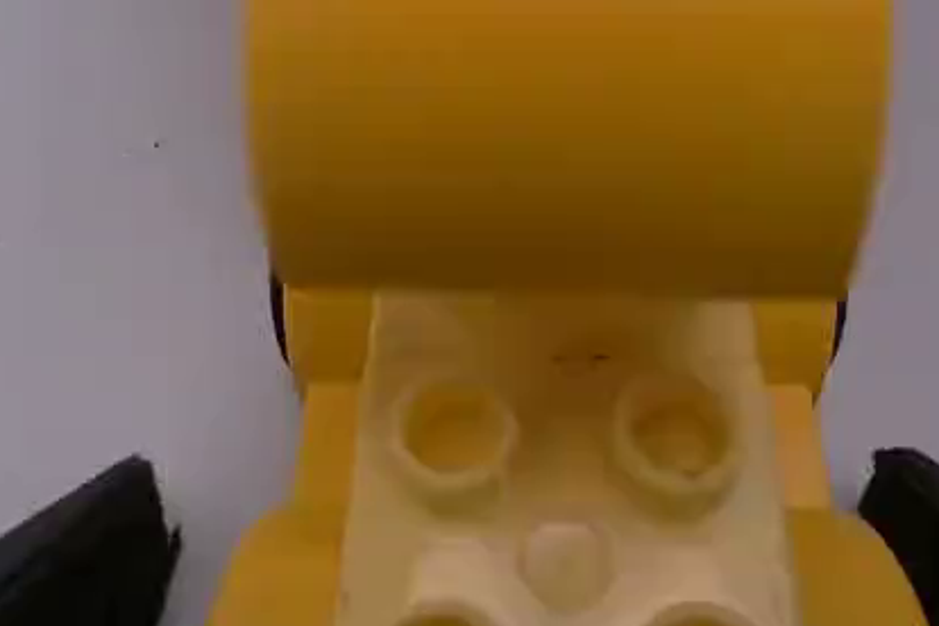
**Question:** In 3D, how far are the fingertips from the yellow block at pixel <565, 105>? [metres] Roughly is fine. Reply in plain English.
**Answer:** Straight-line range from the fingertips to the yellow block at pixel <565, 105>: 0.06 meters.

